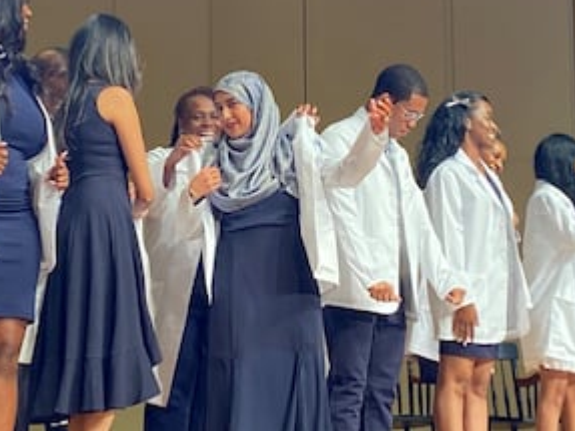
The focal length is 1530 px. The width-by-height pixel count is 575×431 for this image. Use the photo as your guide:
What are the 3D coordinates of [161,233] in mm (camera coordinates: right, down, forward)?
(-401, 57, 4835)

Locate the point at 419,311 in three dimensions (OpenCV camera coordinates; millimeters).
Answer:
(413, 301, 4811)

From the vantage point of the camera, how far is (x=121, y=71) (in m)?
3.94

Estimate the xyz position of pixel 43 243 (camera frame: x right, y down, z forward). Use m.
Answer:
(-0.60, 0.07, 3.74)

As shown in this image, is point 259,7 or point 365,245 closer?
point 365,245

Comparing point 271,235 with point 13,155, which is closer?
point 13,155

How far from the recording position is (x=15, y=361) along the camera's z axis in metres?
3.55

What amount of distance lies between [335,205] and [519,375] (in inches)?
139

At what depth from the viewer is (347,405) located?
4492 millimetres

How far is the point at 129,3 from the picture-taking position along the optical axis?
835cm

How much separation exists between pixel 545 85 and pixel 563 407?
9.92 ft

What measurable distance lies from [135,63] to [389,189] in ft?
3.62

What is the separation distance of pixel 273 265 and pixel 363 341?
1.48 ft

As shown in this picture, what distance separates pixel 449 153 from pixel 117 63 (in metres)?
1.60

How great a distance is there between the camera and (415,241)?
15.8 feet

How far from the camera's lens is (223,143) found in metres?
4.41

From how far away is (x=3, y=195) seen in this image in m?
3.57

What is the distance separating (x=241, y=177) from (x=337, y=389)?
70cm

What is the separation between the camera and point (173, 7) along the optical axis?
8458mm

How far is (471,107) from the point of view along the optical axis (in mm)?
5152

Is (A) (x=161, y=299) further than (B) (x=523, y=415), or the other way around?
(B) (x=523, y=415)

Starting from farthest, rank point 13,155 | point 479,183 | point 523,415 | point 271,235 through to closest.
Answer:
point 523,415 > point 479,183 > point 271,235 > point 13,155

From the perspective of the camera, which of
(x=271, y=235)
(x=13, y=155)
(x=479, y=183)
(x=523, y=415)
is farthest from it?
(x=523, y=415)
